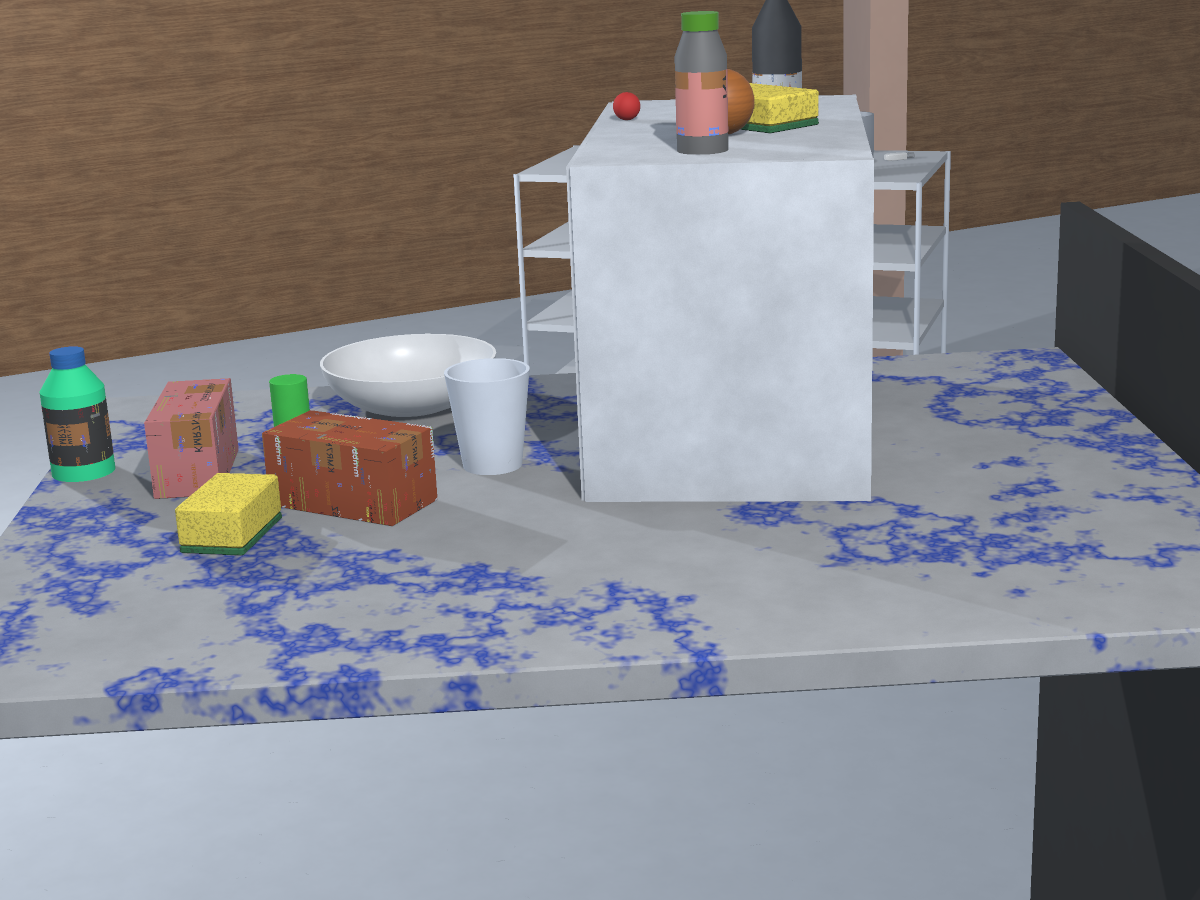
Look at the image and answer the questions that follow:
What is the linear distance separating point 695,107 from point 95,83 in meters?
3.451

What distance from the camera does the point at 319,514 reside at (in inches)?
59.13

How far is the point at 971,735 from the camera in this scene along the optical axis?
2.586m

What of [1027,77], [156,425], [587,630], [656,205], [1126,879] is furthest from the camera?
[1027,77]

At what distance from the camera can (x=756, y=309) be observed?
1.435 metres

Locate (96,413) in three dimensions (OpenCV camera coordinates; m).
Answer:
(-0.455, -0.033, 1.599)

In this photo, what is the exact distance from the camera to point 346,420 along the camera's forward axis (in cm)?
152.7

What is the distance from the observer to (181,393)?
1608 mm

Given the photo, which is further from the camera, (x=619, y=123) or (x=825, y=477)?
(x=619, y=123)

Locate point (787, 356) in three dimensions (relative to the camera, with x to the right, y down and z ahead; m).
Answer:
(0.153, -0.076, 1.446)

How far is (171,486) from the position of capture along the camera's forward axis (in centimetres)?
155.1

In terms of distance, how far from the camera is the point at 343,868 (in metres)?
2.315

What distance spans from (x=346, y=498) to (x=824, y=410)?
0.404 metres

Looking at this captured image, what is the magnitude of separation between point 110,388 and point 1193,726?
3444 millimetres

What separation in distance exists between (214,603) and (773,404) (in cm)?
47.7

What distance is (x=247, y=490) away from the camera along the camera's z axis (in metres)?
1.450

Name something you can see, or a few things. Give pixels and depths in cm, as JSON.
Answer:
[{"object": "bottle", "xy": [76, 419], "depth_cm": 158.9}, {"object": "bowl", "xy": [400, 366], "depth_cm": 184.6}]

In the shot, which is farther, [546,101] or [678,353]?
[546,101]
